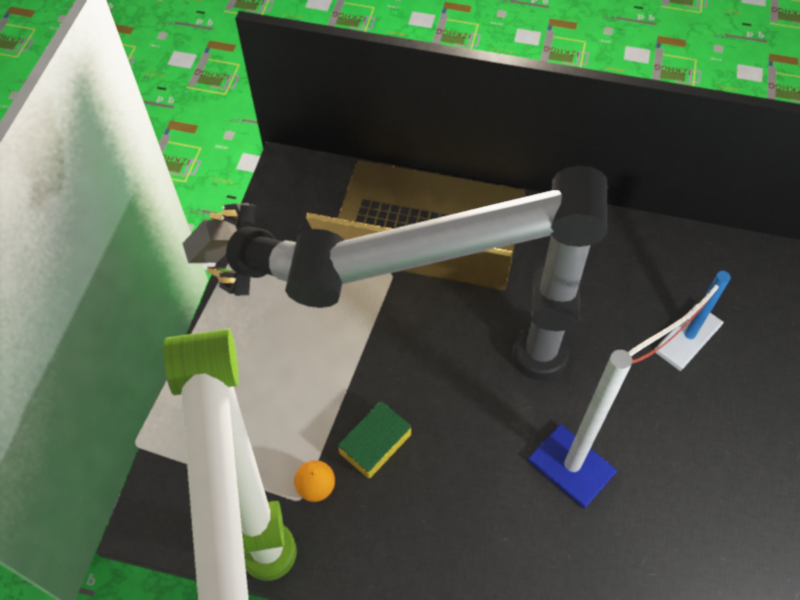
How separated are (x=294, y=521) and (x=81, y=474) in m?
0.69

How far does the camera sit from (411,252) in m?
1.13

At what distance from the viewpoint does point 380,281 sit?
1.59 m

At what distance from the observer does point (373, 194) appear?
167.5cm

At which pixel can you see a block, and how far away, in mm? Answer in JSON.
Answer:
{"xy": [208, 241], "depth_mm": 1296}

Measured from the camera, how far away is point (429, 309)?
156.0 centimetres

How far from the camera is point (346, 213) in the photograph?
1.65 m

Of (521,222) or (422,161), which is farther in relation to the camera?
(422,161)

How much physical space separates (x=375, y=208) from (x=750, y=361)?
2.356 feet

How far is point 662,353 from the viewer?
4.915ft

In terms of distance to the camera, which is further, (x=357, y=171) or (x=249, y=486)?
(x=357, y=171)

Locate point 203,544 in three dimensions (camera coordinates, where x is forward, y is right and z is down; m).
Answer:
(0.876, -0.196, 0.243)

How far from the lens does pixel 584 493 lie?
1.37 meters

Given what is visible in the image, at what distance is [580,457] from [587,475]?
0.220 ft

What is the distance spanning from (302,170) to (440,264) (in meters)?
0.39

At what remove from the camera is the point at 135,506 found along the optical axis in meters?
1.38

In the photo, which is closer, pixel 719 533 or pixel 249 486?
pixel 249 486

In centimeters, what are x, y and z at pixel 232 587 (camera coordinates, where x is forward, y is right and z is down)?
(86.5, -16.5, 28.2)
